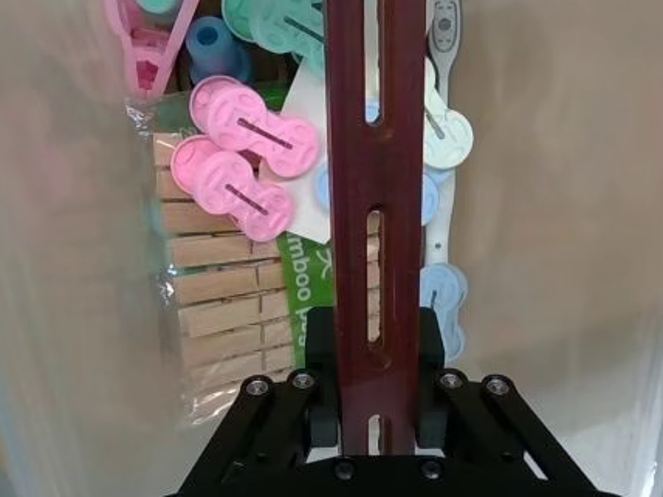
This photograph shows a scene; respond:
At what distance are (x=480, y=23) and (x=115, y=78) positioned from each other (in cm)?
17.3

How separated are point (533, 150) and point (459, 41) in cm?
7.2

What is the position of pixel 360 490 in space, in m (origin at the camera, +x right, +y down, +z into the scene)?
(0.006, 0.047, 0.117)

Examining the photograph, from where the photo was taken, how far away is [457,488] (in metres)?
0.117

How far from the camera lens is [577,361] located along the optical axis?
36.6 cm

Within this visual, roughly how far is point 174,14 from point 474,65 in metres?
0.143

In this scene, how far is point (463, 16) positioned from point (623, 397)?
0.246 metres

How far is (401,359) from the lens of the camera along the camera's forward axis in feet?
0.513

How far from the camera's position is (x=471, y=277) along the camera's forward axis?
0.341 metres

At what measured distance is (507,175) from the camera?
0.322m

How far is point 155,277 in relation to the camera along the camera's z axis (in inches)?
12.27

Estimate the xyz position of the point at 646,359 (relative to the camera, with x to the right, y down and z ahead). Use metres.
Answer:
(0.193, 0.068, 0.369)

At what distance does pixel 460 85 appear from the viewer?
302mm

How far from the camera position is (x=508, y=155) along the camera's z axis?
0.318 metres

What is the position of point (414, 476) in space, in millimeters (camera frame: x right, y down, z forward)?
(17, 45, 120)

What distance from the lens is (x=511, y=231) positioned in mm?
334

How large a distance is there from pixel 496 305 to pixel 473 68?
133 millimetres
